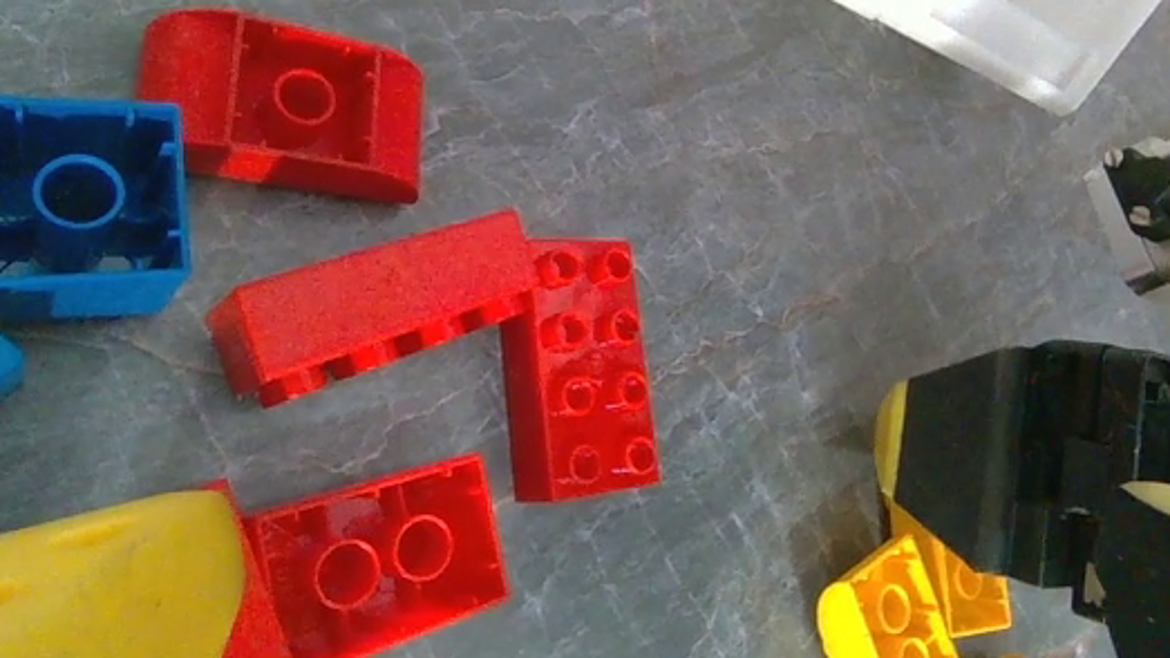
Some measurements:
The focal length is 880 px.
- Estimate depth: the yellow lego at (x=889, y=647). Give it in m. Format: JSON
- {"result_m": 0.249}
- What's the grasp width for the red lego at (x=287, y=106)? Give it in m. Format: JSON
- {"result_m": 0.036}
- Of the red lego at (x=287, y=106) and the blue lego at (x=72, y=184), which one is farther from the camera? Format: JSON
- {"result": "red lego"}
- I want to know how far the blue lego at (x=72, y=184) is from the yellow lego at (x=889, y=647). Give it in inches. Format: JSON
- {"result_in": 9.2}
